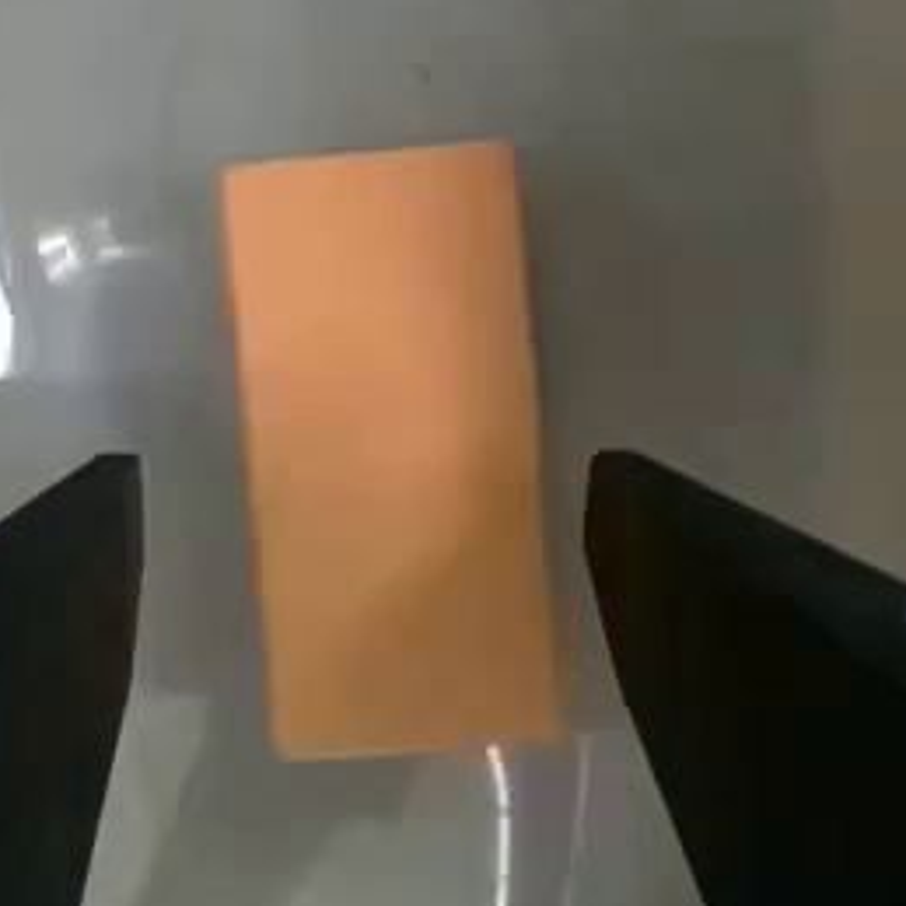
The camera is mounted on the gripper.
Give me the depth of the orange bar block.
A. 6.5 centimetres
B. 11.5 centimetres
B
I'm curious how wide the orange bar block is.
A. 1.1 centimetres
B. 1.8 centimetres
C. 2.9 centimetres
C
